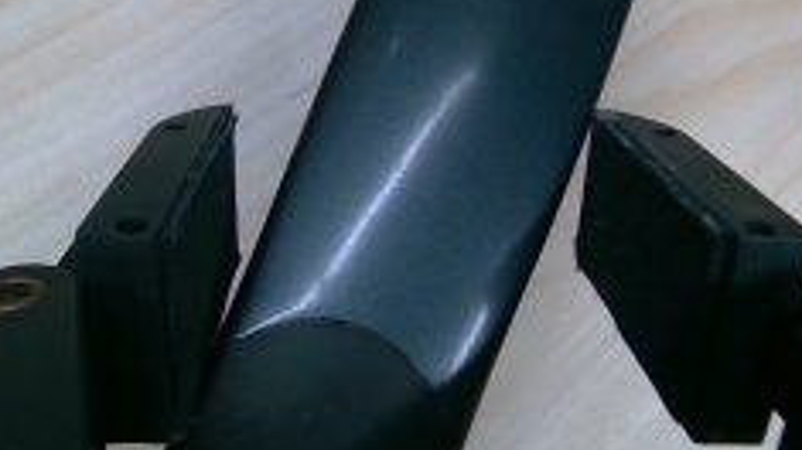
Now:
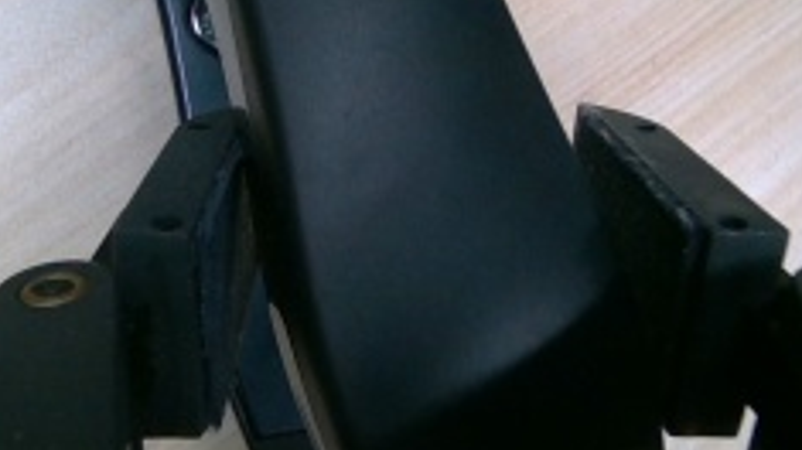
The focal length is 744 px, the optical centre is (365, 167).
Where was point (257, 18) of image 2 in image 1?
moved
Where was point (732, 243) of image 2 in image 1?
on the gripper
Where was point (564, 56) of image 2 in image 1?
out of view
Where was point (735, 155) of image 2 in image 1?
out of view
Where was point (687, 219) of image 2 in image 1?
on the gripper
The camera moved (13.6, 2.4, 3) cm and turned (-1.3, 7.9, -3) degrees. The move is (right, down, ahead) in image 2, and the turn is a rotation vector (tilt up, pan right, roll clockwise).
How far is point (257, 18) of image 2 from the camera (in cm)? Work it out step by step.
Same point in image 1: it moved, so can't triangulate
Estimated depth ≈ 9.0 cm
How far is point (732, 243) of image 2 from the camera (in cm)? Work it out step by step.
Same point in image 1: it moves with the camera, so can't triangulate
Estimated depth ≈ 7.6 cm
